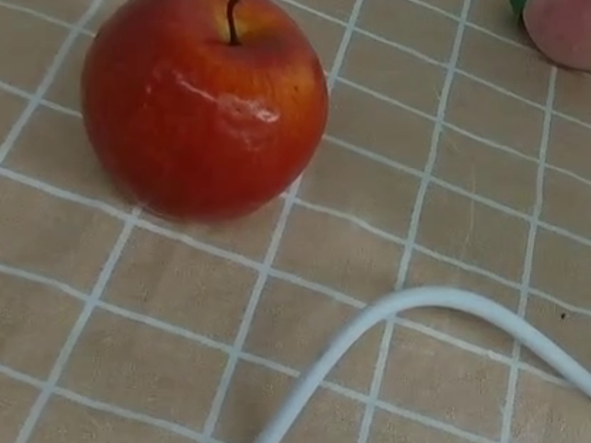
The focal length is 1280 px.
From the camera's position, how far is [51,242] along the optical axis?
1.391 ft

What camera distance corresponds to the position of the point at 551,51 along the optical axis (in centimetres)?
58.8

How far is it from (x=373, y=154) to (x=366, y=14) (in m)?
0.092

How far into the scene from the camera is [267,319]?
0.434 m

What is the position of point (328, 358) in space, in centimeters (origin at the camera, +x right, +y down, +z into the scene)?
(1.1, 4.6, 42.8)

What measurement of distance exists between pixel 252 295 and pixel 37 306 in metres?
0.072

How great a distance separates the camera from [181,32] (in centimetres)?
40.6

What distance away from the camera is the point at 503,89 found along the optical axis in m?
0.578

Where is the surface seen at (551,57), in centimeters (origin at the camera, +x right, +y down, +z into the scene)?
(11.9, -7.7, 59.2)

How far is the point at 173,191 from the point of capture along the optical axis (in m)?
0.424

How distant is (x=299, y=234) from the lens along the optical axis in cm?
46.8

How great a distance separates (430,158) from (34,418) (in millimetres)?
213

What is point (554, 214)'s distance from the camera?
53.2 cm

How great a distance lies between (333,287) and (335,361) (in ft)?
0.117

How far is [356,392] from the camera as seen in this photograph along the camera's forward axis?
427 millimetres

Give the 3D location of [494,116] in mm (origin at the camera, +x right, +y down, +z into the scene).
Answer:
(87, -47, 562)

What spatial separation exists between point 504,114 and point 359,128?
8.0 centimetres
